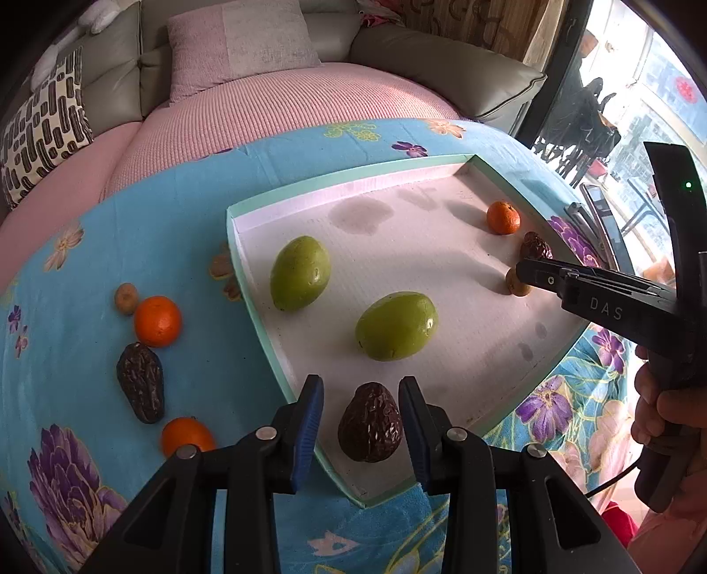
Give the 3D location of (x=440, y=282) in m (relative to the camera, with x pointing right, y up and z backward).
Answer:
(0.066, 0.023, -0.211)

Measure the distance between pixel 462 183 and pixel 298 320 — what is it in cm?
25.4

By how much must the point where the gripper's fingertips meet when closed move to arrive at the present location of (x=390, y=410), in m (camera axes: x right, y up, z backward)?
(0.017, -0.015, 0.001)

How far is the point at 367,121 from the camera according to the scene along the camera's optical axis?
1.122ft

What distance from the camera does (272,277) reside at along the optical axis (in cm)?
16.6

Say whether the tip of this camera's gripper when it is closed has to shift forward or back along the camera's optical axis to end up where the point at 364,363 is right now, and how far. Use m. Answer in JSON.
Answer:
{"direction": "forward", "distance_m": 0.045}

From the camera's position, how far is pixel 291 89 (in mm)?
383

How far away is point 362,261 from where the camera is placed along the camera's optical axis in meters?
0.213

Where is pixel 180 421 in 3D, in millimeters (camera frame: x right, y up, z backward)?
(-106, -65, -126)

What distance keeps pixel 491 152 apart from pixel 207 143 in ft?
1.470

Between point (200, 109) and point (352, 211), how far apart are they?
1.447ft

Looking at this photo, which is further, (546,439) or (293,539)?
(546,439)

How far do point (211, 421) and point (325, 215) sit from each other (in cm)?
19.2

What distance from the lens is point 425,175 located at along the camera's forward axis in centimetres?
27.2

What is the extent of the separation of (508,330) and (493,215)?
118 millimetres

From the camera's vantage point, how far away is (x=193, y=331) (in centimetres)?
17.4

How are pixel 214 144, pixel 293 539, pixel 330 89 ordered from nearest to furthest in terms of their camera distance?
pixel 293 539
pixel 214 144
pixel 330 89

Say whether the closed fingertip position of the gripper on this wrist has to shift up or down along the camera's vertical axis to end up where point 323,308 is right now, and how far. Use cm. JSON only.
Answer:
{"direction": "up", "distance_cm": 3.7}

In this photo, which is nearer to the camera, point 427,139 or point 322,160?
point 322,160

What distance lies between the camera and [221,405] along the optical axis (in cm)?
15.3

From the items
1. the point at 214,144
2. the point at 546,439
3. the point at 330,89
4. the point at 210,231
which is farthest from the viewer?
the point at 330,89

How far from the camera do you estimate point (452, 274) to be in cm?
21.7

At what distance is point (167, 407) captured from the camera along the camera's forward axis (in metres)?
0.144

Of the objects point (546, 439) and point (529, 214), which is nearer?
point (546, 439)

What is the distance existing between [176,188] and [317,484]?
0.328m

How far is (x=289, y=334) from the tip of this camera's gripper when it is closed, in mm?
70

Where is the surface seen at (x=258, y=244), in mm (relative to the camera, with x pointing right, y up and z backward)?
(-83, 56, -211)
